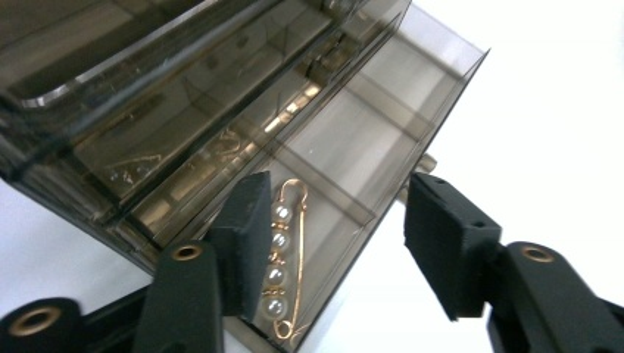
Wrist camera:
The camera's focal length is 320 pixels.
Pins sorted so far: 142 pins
[request] Say the depth of the surface at (312, 191). Use cm. A rough figure will do.
[reply] About 18 cm from the camera.
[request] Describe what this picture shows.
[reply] Black gripper fingers are positioned around an open, see-through drawer holding a gold pin with pearly beads, beside a smoky clear plastic organizer on a white surface.
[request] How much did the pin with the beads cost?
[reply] The photo can't show what the pin cost.
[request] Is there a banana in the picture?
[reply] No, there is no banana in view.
[request] Given the gold pearl-beaded pin seen at (277, 275) and the surface at (431, 69), return the one farther from the camera.
[reply] The surface at (431, 69), it's more distant.
[request] Quick check: how far is the gold pearl-beaded pin seen at (277, 275) from the surface at (523, 59)? Use cm. A rough figure will do.
[reply] Just about 27 cm.
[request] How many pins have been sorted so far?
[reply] So far, 142 pins have been sorted.
[request] Tell me if the surface at (112, 159) is farther away than the surface at (501, 208). Reply YES or NO.
[reply] NO.
